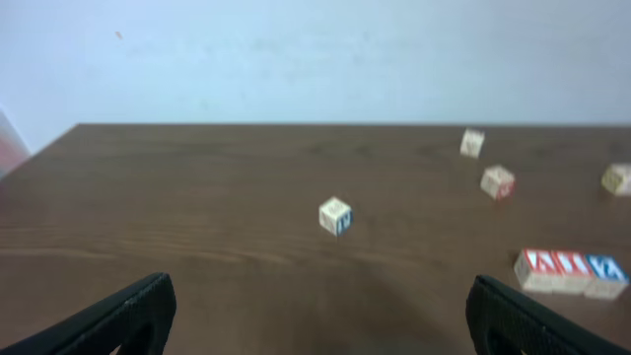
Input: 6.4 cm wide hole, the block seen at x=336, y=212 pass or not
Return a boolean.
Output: True
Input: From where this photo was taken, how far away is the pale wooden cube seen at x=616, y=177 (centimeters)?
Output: 45.5
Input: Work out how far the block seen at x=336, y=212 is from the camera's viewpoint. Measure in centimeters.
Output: 40.5
